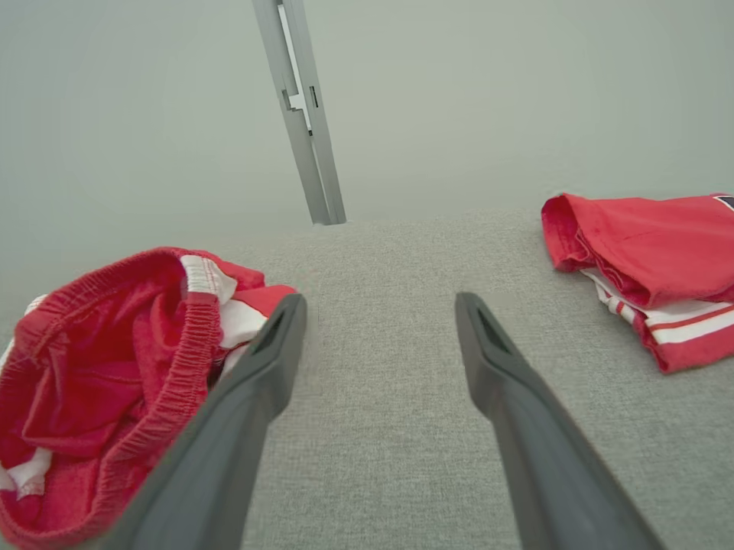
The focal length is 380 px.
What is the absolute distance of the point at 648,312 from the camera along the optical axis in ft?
0.74

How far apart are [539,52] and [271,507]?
71.4 cm

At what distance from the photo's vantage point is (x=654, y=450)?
0.18 meters

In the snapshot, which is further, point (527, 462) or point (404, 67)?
point (404, 67)

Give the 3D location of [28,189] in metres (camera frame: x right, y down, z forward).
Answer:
(-0.766, -0.195, 0.829)

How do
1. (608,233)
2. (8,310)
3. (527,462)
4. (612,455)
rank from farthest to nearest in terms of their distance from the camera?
(8,310) > (608,233) > (612,455) > (527,462)

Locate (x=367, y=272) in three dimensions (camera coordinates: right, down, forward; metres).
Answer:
(0.001, -0.002, 0.346)

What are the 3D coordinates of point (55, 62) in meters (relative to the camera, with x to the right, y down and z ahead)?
(-0.585, -0.401, 0.681)

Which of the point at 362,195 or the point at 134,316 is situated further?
the point at 362,195

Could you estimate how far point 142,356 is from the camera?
0.712 feet

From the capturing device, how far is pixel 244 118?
2.334 ft

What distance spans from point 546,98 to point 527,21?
12.7 centimetres

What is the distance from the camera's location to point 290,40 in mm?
632

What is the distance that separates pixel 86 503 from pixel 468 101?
70.5 cm

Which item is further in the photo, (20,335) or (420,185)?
(420,185)

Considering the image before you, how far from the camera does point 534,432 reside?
0.07m

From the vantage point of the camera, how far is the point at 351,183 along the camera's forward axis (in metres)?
0.75

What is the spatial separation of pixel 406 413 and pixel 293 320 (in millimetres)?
144

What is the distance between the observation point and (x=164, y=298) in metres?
0.22

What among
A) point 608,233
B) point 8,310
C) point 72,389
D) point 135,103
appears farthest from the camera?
point 135,103

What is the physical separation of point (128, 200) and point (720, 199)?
98.0 cm

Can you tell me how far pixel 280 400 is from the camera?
0.281 ft

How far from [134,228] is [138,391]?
766mm
